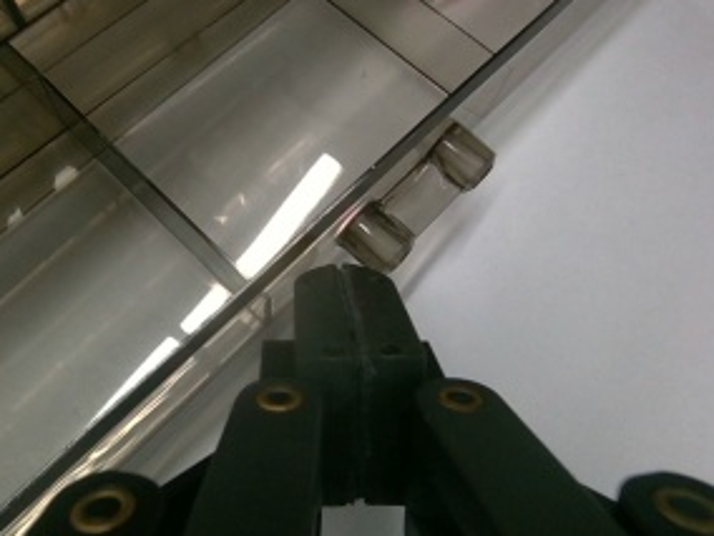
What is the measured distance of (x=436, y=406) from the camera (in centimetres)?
6.3

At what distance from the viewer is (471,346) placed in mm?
121

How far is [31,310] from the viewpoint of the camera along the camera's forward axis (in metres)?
0.107

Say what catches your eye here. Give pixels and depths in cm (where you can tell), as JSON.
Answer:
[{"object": "pulled-out bottom drawer", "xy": [28, 340], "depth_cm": 10.4}, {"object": "small clear drawer handle", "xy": [416, 197]}]

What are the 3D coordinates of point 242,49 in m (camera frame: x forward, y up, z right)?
(0.138, 0.056, -0.030)

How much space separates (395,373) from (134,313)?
68 millimetres

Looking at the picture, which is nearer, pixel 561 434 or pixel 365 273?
pixel 365 273

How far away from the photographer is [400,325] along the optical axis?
2.86 inches

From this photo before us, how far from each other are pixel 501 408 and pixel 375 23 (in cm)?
11.7

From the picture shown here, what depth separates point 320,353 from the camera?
6.6cm

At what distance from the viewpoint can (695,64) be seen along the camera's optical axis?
0.160 metres

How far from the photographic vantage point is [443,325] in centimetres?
12.1

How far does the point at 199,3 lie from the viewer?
0.139 meters

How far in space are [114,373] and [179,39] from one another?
8.5cm

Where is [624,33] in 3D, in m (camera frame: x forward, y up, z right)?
(0.160, 0.064, 0.072)

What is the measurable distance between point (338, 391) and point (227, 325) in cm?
4.6

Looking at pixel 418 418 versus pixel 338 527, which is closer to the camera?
pixel 418 418
